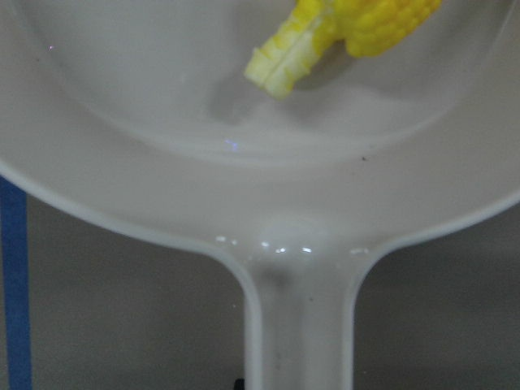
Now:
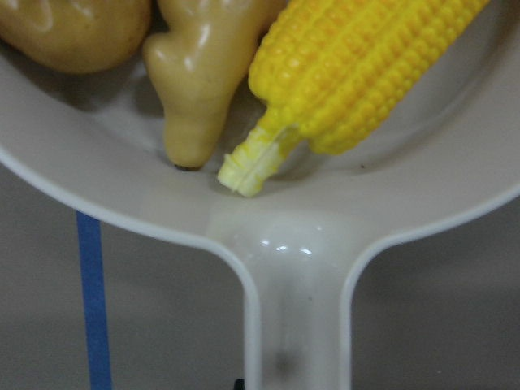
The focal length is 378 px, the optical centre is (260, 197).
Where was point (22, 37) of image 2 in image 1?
out of view
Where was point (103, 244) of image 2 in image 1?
[29, 215]
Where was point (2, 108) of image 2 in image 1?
out of view
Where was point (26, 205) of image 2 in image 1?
out of view
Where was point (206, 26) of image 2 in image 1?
out of view
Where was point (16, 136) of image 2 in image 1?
out of view
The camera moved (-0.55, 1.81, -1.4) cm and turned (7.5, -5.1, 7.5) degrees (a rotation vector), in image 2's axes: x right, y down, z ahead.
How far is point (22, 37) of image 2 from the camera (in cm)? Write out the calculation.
Same point in image 1: out of view, so can't triangulate
Depth by eye ≈ 11.7 cm
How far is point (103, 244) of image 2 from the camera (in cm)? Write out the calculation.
Same point in image 1: (29, 215)
Lens distortion: small
Without the rotation = (29, 215) rotated by (-7.5, 5.1, -7.5) degrees = (76, 290)
Shift in y = 290 − 244 = 46 px
Pixels from centre = 290 − 197 = 93 px
Depth = (focal length × move down − pixels from centre × move ahead) ÷ shift = (378 × 1.81 − 93 × (-1.4)) ÷ 46 = (684.18 − (-130.2)) ÷ 46 = 814.38 ÷ 46 = 17.7 cm
